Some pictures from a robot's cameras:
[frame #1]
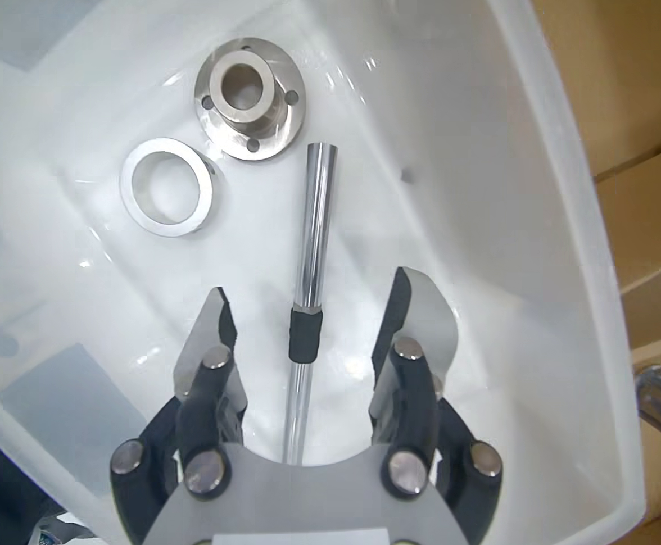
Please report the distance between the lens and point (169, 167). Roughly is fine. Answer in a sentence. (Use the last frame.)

The estimated depth of point (169, 167) from the camera is 6 inches.

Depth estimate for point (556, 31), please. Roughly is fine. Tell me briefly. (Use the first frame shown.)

Looking through the camera, point (556, 31) is about 5 inches away.

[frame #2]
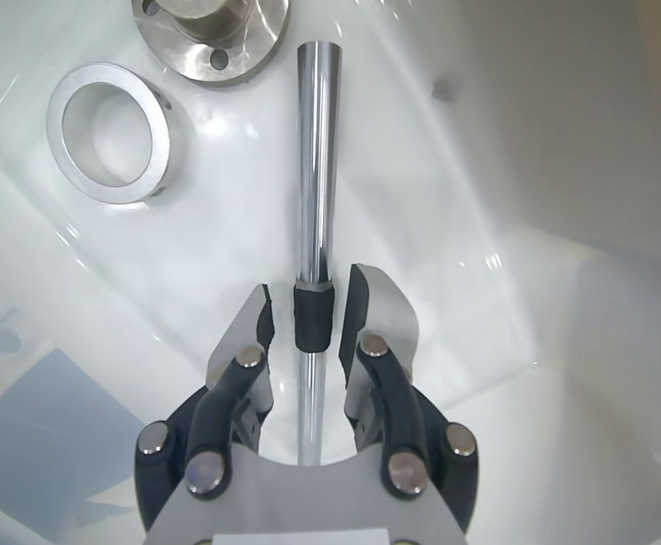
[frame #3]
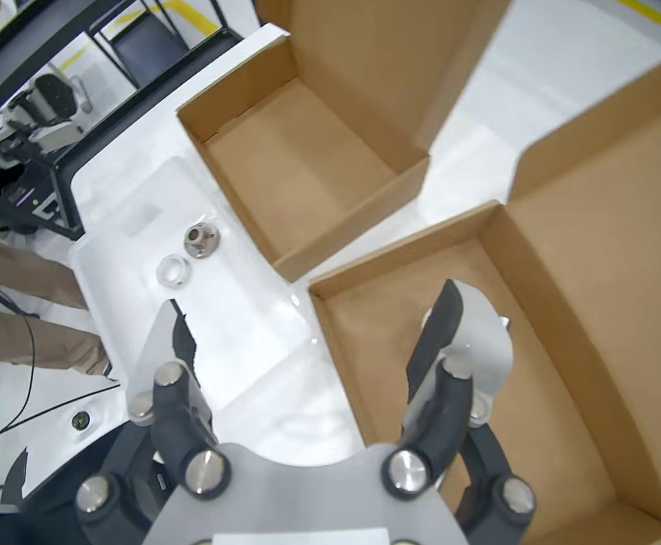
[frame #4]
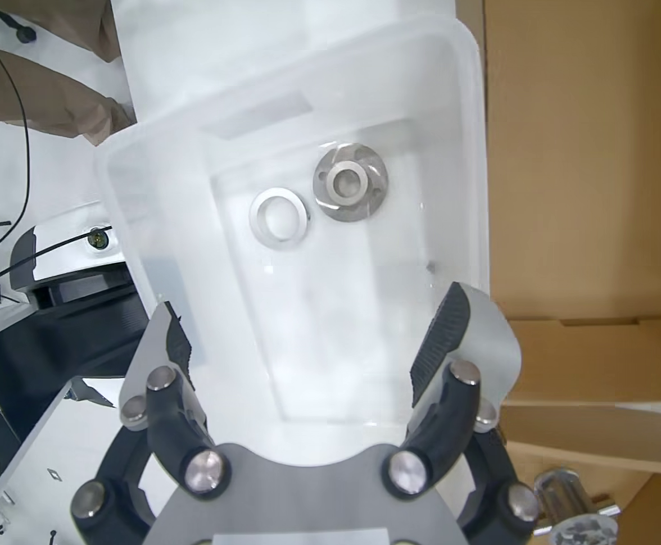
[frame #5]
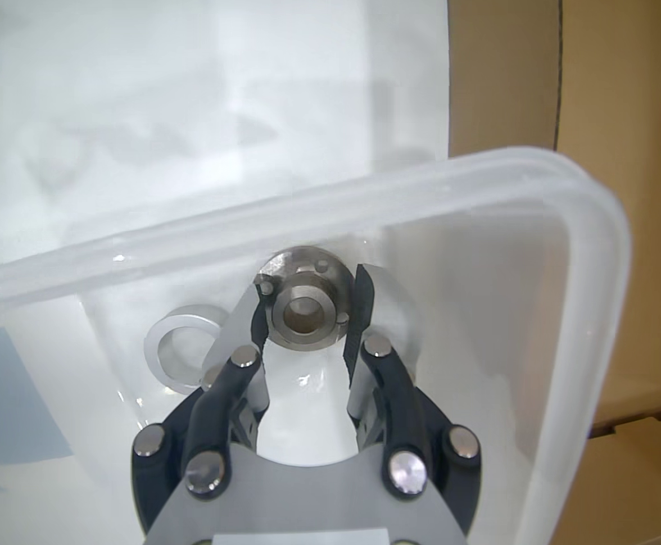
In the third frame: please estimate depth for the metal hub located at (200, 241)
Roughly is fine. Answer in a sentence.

The metal hub located at (200, 241) has a depth from the camera of 15 inches.

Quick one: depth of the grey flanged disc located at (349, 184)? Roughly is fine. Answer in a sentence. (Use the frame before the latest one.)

The grey flanged disc located at (349, 184) lies at roughly 8 inches from the camera.

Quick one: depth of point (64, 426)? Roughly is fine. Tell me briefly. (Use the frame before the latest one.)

The camera sees point (64, 426) at a depth of 52 inches.

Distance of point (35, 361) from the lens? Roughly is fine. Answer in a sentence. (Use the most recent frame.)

Seen from the camera, point (35, 361) lies at a depth of 6 inches.

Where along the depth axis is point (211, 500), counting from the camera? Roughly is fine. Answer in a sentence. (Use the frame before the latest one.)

Seen from the camera, point (211, 500) lies at a depth of 2 inches.

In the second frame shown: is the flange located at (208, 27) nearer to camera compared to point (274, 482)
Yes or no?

no

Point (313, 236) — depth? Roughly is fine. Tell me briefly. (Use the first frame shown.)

Along the camera's viewing axis, point (313, 236) is 6 inches out.

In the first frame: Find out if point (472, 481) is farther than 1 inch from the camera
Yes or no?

yes

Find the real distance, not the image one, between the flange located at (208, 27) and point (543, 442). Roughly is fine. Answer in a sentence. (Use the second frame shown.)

As the crow flies, the flange located at (208, 27) to point (543, 442) is 12 inches.

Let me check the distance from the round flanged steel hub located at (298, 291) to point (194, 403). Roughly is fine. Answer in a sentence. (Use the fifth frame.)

The 3D distance between the round flanged steel hub located at (298, 291) and point (194, 403) comes to 2 inches.

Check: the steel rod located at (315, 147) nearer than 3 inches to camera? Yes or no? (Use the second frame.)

no

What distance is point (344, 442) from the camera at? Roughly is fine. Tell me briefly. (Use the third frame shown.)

From the lens, point (344, 442) is about 12 inches away.

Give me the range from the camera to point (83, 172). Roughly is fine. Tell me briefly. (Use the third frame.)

Measured from the camera, point (83, 172) is 19 inches away.

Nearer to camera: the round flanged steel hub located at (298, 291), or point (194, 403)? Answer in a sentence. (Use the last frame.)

Between the round flanged steel hub located at (298, 291) and point (194, 403), the one closer to the camera is point (194, 403).

